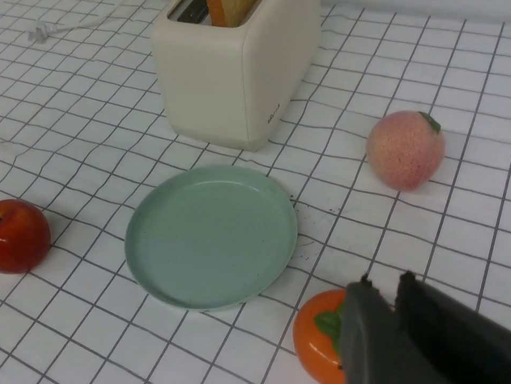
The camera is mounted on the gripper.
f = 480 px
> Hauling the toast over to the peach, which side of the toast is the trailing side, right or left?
Left.
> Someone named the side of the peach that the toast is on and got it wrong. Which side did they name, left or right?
Right.
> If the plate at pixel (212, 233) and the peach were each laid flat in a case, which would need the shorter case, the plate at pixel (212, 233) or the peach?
The peach.
